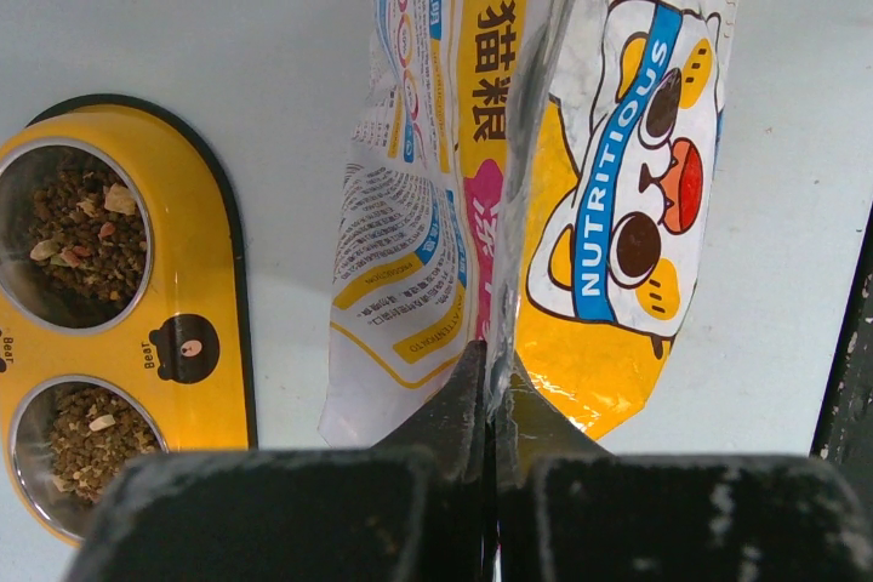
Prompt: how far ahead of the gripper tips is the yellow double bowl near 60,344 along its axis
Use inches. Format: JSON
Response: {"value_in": 5.2}

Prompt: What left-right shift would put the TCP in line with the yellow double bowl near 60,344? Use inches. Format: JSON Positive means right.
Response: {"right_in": -12.7}

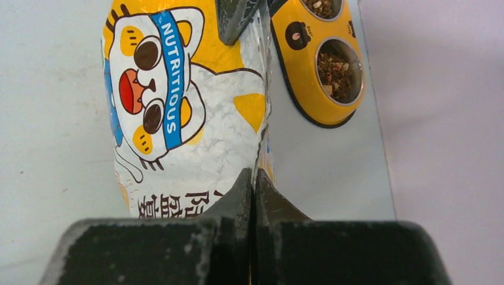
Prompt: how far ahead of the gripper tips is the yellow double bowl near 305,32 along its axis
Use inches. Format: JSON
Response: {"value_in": 14.5}

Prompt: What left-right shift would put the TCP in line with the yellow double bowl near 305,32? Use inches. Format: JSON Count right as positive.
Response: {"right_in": 3.7}

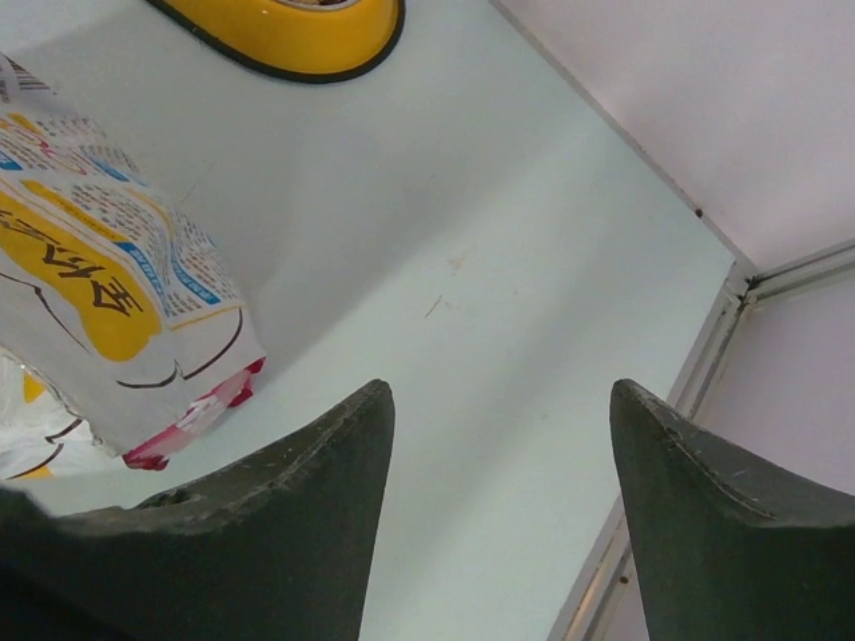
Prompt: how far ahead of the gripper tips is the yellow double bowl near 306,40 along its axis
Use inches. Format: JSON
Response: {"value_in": 15.9}

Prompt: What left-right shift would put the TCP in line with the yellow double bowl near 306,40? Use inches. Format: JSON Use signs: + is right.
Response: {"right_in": -6.4}

